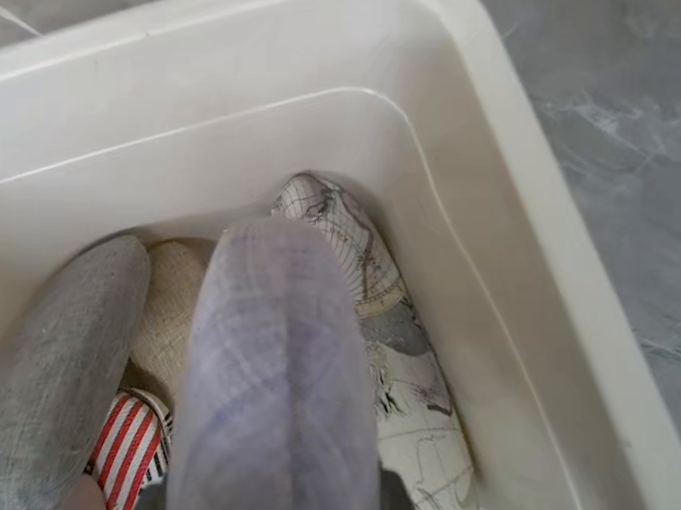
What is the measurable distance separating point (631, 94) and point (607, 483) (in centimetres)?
28.2

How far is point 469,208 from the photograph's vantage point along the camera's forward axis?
180 millimetres

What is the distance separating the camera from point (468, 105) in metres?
0.164

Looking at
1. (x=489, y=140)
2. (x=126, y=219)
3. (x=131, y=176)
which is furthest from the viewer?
(x=126, y=219)

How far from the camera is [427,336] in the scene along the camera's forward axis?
0.835 feet

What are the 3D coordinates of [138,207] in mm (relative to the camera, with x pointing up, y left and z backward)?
(22, 101, -246)

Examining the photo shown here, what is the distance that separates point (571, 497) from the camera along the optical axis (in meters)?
0.163

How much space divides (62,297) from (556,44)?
33.4 centimetres

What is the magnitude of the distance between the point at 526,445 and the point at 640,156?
0.232 meters

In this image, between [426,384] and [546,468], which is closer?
[546,468]

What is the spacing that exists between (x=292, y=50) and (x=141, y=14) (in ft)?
0.176

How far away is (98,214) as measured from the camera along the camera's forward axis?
0.787 feet

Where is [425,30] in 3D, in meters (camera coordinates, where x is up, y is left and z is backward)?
(0.067, -0.025, -0.171)

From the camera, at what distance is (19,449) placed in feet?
0.497

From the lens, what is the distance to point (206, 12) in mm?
161

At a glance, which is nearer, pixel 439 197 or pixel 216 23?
pixel 216 23

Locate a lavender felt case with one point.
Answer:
[270, 364]

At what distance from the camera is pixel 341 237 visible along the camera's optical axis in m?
0.239
